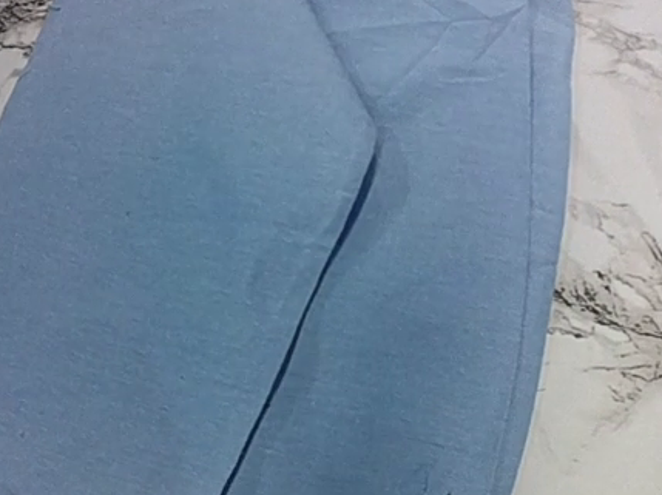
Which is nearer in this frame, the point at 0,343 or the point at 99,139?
the point at 0,343

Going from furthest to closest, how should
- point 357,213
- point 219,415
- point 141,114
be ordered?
point 141,114
point 357,213
point 219,415

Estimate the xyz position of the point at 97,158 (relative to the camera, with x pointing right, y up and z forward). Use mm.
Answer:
(-103, 42, 221)

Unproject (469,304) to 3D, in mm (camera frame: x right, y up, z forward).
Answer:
(52, -21, 194)

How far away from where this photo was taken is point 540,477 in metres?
0.177

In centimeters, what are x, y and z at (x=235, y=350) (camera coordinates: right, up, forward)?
(-3.5, -3.8, 19.0)

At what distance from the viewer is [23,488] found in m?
0.184

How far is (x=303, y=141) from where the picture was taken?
0.706 ft

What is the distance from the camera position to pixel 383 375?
0.615 ft

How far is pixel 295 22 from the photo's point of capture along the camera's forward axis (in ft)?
0.767

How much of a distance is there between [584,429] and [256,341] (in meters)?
0.130

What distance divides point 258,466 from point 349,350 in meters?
0.054

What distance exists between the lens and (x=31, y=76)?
0.240 metres

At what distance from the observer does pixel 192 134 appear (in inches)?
8.68

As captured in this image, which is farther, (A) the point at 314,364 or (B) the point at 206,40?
(B) the point at 206,40

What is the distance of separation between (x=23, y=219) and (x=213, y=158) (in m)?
0.094

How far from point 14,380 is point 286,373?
0.120 meters

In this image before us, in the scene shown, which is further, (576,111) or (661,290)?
(576,111)

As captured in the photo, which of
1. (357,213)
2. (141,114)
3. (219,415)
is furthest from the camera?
(141,114)

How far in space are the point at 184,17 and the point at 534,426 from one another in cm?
24.1

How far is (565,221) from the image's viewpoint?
0.204 metres

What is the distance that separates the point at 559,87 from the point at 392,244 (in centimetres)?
10.8

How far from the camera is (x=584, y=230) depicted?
0.663 ft
